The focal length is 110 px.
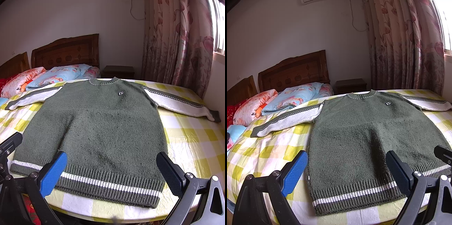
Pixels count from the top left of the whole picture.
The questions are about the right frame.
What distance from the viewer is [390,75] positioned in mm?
1011

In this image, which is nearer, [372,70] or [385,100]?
[385,100]

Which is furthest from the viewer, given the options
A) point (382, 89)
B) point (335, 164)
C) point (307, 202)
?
point (382, 89)

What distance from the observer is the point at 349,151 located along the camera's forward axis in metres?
0.24

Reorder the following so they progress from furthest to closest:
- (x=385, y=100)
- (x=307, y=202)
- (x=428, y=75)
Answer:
(x=428, y=75), (x=385, y=100), (x=307, y=202)

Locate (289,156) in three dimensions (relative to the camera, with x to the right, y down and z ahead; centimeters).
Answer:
(-14.6, 12.1, 26.1)

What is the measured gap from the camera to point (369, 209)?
0.12m

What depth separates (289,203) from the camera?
0.14m

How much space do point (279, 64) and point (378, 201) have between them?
218.5 centimetres

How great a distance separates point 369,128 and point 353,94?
290 mm

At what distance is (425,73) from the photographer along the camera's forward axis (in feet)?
1.81

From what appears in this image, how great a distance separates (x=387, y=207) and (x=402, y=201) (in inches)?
1.28

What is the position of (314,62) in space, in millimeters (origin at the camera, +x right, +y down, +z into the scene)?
(-436, -852, 1629)

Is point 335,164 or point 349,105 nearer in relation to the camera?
point 335,164

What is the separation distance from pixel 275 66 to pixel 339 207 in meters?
2.19

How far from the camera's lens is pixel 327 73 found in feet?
5.67

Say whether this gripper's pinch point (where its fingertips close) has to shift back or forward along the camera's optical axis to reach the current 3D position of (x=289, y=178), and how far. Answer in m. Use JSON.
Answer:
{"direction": "back", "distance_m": 0.060}

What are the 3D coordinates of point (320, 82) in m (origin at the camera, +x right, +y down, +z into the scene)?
(-0.321, -0.511, 1.747)

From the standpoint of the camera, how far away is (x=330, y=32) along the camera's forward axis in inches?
56.29

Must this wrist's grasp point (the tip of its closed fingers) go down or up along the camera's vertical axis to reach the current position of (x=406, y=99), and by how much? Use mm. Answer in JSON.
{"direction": "up", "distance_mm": 108}

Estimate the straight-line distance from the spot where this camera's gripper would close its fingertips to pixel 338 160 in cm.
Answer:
12.0

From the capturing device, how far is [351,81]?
1.69 metres

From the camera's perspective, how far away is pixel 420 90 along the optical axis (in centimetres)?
55.0

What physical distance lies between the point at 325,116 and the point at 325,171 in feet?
0.71

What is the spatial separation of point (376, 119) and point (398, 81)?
29.99 inches

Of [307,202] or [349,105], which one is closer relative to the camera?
[307,202]

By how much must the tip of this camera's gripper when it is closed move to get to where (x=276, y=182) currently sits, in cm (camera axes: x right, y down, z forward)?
(-5.7, 0.6, -7.0)
